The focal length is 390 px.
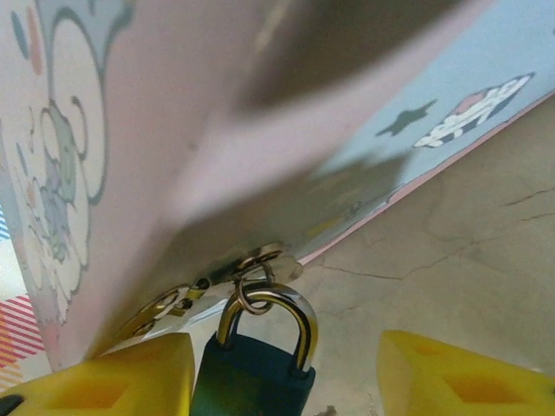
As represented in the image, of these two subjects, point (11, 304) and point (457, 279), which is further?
point (11, 304)

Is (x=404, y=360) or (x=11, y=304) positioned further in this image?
(x=11, y=304)

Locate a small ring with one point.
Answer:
(242,300)

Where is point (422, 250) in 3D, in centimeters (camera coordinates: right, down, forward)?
(3.9, 1.1, 10.3)

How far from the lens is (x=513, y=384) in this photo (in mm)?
65

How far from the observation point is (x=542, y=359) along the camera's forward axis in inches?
3.42

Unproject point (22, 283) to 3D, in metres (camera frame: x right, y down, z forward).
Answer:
(-0.379, 0.112, 0.574)

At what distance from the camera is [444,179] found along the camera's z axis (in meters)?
0.094

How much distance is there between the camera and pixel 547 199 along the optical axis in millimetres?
79

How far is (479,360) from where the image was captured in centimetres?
7.3

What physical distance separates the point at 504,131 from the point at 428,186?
2.2 cm

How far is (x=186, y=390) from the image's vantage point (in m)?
0.087

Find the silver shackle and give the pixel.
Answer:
[302,329]

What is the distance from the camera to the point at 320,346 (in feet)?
0.477

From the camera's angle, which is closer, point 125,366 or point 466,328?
point 125,366

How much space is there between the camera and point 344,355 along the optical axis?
0.137 metres

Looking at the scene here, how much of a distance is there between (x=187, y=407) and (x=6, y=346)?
0.593 m
